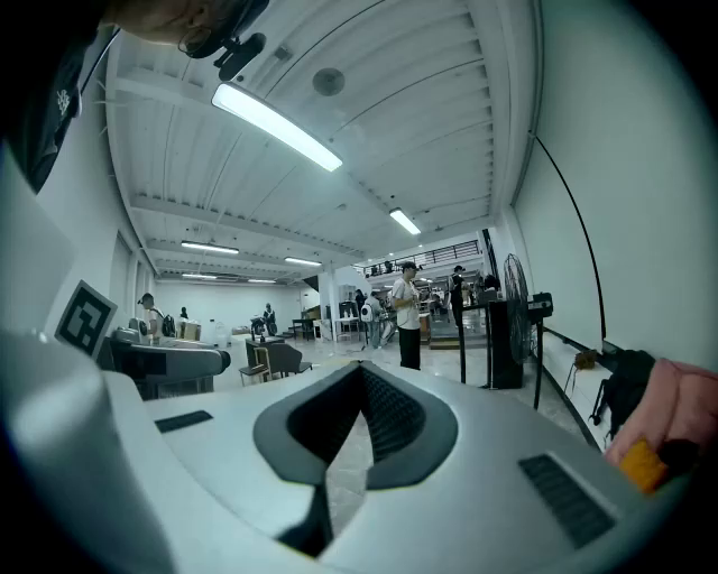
### Given the spot at pixel column 481, row 202 and the spot at pixel column 238, row 286, return the one farther from the camera. Reply in plain English.
The spot at pixel column 238, row 286 sits farther back.

### i need the depth for the spot at pixel column 295, row 260
Roughly is fine. Reply in plain English.
4.6 meters, roughly.

### Can you tell how far the spot at pixel column 309, row 237 is from the camera? Roughly is fine. Reply in plain English.
Around 4.0 meters.

### How far is the spot at pixel column 298, row 128 to the spot at pixel column 295, row 260? Roughly is fine. Reply in plain English.
approx 3.9 meters

### How far into the scene is the spot at pixel column 443, row 367, counting from the camera? Roughly is fine. Reply in plain English.
The spot at pixel column 443, row 367 sits about 2.6 meters away.

### Looking at this photo, what's the depth of the spot at pixel column 229, row 225? Roughly is fine. Reply in plain English.
About 2.5 meters from the camera.

### I'd like the distance from the camera to the spot at pixel column 298, row 128. Roughly is fine. Reply in plain English.
Its depth is about 1.0 meters.

